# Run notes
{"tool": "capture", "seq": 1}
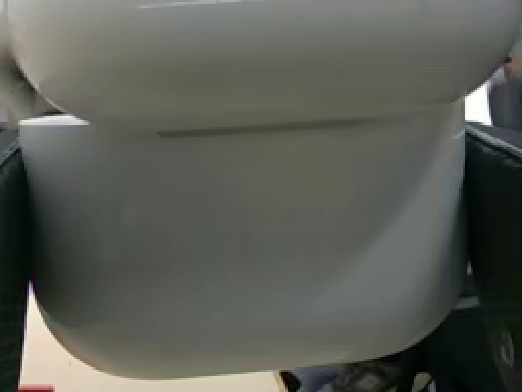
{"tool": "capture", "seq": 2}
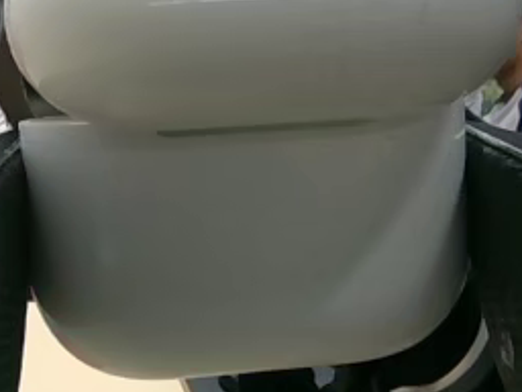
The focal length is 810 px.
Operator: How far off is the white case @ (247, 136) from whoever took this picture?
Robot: About 0.086 m
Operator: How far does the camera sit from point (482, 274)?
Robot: About 0.097 m
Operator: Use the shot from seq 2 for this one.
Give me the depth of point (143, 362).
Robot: About 0.092 m
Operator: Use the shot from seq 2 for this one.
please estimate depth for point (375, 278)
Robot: About 0.093 m
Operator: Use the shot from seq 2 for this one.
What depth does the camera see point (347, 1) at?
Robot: About 0.078 m
